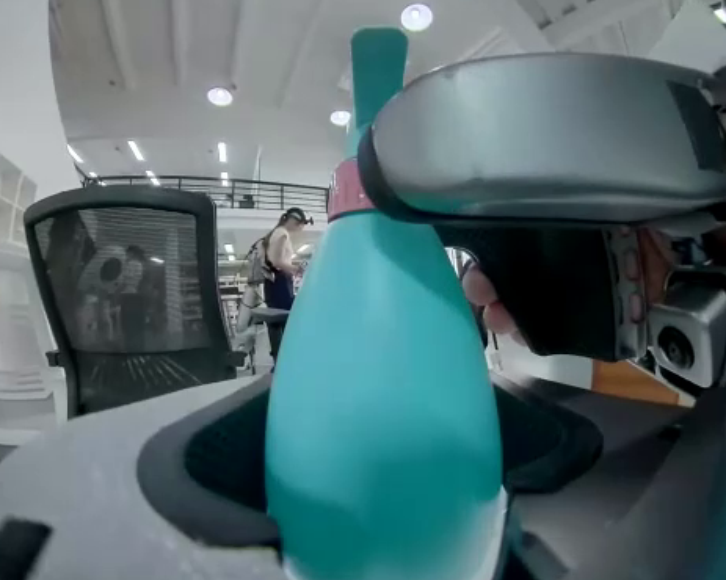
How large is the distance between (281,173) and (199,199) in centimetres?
646.0

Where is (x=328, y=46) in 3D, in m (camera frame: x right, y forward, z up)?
(-0.800, 3.308, 4.896)

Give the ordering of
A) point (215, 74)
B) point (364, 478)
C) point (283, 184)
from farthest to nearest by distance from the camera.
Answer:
point (283, 184), point (215, 74), point (364, 478)

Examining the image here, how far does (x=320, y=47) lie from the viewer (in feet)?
10.967

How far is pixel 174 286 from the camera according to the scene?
40.7 cm

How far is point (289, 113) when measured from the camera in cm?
489.8

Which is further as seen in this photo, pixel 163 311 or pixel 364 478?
pixel 163 311

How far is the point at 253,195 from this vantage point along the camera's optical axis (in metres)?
5.548

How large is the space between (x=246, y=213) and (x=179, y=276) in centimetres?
580.1

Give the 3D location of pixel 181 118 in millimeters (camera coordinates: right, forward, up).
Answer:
(-4394, 3933, 3863)

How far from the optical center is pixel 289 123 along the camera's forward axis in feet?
16.574

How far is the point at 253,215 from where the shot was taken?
5377 millimetres

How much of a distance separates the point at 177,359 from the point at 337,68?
6038 millimetres

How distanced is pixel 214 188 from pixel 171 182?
1.068 metres

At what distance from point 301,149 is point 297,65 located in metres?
2.181

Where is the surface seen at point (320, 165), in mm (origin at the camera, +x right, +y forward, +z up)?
(-1229, 6007, 3464)

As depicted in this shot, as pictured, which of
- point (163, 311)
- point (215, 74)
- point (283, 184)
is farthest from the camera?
point (283, 184)

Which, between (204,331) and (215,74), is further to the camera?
(215,74)

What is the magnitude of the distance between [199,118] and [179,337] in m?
6.544

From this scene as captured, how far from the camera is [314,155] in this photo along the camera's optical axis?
5797 mm

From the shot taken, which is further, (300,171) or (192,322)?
(300,171)

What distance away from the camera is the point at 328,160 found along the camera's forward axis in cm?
600.4

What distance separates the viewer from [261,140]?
16.653ft
